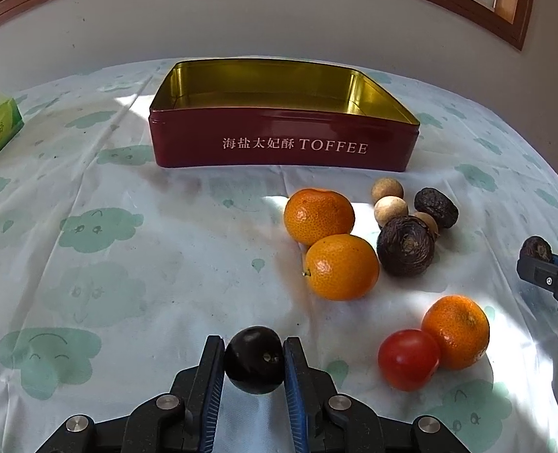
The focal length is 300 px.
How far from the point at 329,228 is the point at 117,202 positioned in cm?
15.3

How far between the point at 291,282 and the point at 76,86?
1.748ft

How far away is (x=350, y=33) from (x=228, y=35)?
11.16 inches

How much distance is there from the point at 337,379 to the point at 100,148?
28.6 cm

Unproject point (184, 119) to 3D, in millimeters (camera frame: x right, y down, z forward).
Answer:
(-70, -83, 210)

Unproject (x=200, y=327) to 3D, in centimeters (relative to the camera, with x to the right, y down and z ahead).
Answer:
(-3.9, 5.0, 14.0)

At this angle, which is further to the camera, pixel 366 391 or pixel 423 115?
pixel 423 115

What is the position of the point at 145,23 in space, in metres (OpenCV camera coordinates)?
(-0.288, -0.487, 0.526)

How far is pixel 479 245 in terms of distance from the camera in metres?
0.21

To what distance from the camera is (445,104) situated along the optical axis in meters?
0.50

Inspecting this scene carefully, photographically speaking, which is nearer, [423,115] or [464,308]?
[464,308]

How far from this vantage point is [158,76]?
1.394 ft

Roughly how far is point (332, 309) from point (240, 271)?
0.184 ft

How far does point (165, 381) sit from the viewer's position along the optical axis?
11.8cm

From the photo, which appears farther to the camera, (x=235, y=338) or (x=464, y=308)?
(x=464, y=308)

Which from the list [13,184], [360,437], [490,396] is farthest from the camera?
[13,184]

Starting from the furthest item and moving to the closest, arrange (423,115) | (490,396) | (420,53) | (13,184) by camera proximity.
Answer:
(420,53), (423,115), (13,184), (490,396)

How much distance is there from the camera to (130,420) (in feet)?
0.19

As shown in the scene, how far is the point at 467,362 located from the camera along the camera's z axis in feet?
0.39

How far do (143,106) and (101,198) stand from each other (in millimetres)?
186

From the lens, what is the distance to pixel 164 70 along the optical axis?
0.45 metres

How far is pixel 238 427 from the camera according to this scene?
0.11 meters

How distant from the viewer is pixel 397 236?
0.569 feet
